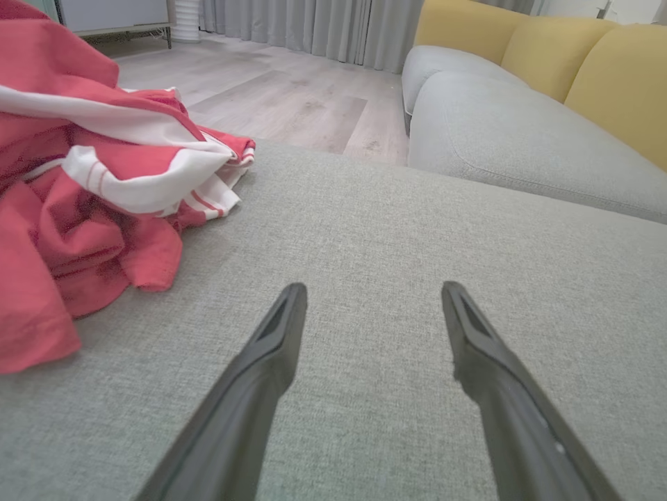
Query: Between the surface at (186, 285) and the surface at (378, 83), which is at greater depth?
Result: The surface at (378, 83).
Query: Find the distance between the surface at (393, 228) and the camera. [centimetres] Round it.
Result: 26 cm.
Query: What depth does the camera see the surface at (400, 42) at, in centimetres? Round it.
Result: 319 cm.
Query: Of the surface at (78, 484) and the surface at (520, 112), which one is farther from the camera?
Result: The surface at (520, 112).
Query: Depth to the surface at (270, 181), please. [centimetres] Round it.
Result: 31 cm.
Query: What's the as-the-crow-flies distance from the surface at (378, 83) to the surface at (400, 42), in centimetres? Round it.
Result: 84 cm.
